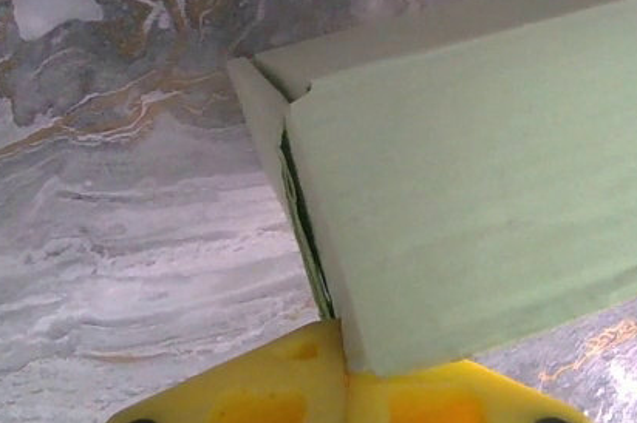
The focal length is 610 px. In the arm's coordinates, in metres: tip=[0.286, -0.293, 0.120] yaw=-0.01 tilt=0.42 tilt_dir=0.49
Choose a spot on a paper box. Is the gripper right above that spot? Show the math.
Paper box: at (497, 165)
Spot straight below the gripper: (220, 164)
Gap right in the picture ≈ 0.017 m
Gap up in the picture ≈ 0.032 m
Picture right, in the arm's axes = (cos(yaw), sin(yaw)) = (cos(-0.01), sin(-0.01)) = (1.000, -0.010)
Picture up, in the arm's axes = (-sin(yaw), cos(yaw)) = (0.010, 1.000)
Move = gap right × picture right + gap up × picture up = 0.017 × (1.000, -0.010) + 0.032 × (0.010, 1.000) = (0.017, 0.032) m
Goal = tip + move = (0.286, -0.293) + (0.017, 0.032) = (0.303, -0.261) m
Distance to move = √(0.017² + 0.032²) = 0.036 m
Lined up (within 0.02 m)? 0.036 ≥ 0.02, so no
